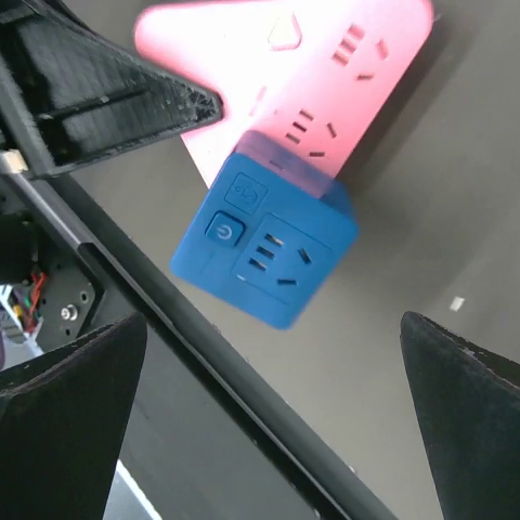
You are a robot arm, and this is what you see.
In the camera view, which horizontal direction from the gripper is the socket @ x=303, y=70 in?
right
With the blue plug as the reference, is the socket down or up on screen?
up
